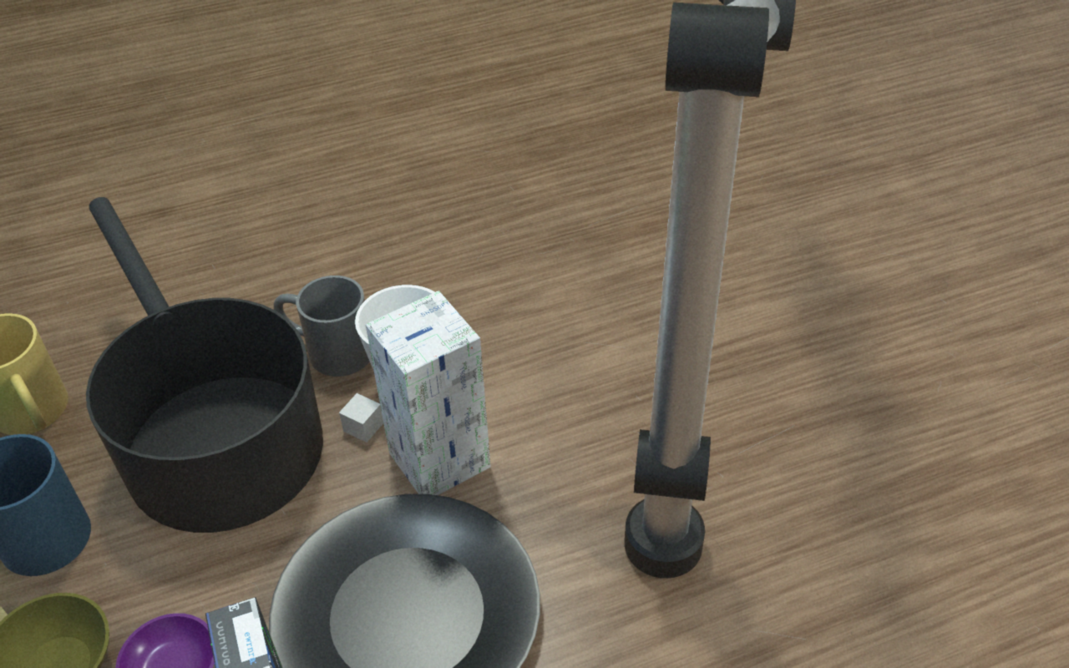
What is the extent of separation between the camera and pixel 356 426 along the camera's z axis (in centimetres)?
111.0

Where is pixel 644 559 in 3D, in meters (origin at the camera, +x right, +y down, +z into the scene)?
(0.097, 0.199, 0.991)

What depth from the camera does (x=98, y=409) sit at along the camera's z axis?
1041 mm

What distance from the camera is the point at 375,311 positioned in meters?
1.133

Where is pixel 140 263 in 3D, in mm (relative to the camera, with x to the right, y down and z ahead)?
(-394, -71, 1126)

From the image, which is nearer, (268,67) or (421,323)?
(421,323)

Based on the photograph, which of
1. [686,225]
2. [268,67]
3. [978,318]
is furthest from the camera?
[268,67]

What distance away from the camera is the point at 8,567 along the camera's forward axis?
1.021 metres

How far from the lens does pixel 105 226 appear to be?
1149 mm

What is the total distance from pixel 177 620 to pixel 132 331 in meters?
0.284

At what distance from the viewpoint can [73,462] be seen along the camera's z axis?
1111 mm

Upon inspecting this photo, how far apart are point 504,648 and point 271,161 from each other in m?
0.761

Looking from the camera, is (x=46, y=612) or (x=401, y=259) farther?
(x=401, y=259)

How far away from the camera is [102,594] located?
39.65 inches

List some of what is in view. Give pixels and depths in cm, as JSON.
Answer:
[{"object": "pot", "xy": [203, 403], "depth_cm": 115.5}, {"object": "mug", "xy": [330, 337], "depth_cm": 114.0}]

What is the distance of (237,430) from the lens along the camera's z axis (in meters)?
1.130

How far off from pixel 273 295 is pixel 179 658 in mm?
448

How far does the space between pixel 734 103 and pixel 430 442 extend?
448mm
